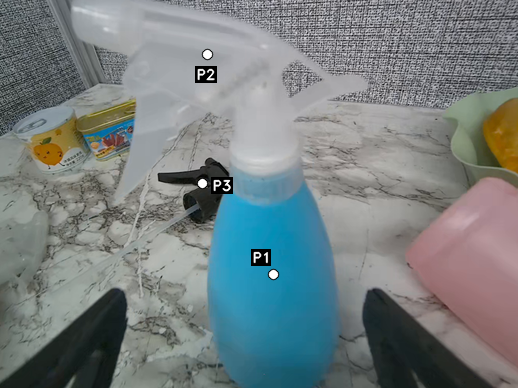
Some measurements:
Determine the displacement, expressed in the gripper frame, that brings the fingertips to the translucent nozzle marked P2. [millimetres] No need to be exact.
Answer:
left by 14mm, up by 79mm and forward by 29mm
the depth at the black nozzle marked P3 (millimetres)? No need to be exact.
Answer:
307mm
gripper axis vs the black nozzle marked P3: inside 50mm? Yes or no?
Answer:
no
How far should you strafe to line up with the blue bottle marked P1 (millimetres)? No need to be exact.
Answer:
right by 10mm
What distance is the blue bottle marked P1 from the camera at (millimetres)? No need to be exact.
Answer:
110mm
